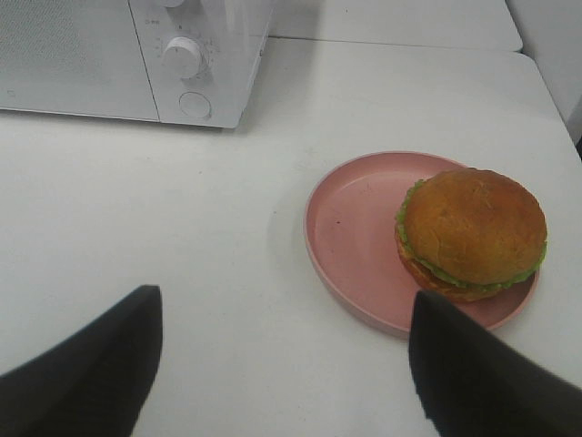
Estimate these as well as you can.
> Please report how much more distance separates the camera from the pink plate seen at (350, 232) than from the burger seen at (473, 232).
4 in
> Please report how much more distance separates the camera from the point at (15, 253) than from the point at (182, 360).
3 in
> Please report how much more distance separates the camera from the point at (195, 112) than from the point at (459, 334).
17 in
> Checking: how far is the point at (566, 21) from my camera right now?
23 in
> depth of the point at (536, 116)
22 in
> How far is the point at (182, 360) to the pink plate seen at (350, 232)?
7 in
